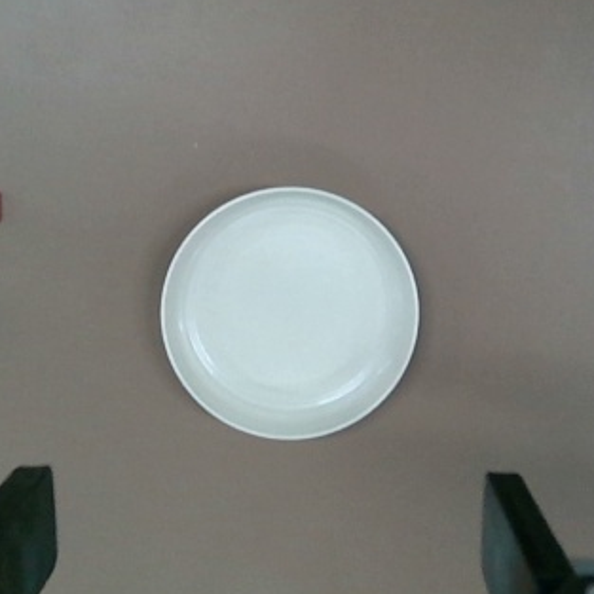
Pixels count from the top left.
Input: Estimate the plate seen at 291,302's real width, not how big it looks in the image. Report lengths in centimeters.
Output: 19.9 centimeters
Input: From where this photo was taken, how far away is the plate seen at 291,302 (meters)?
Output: It's 0.584 meters away.
